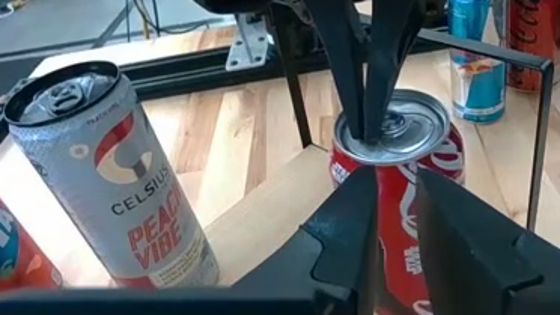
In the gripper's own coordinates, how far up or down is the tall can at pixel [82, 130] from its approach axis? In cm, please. 3.1 centimetres down
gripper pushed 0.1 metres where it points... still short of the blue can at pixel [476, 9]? Yes
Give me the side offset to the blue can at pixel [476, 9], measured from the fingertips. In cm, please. 9.4 centimetres right
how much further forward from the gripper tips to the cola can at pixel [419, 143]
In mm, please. 96 millimetres
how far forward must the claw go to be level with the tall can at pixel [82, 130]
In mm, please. 105 millimetres
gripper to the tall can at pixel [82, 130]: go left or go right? Left
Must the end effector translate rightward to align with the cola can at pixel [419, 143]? Yes
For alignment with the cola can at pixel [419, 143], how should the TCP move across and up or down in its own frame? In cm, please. 1.9 centimetres right, 3.4 centimetres down
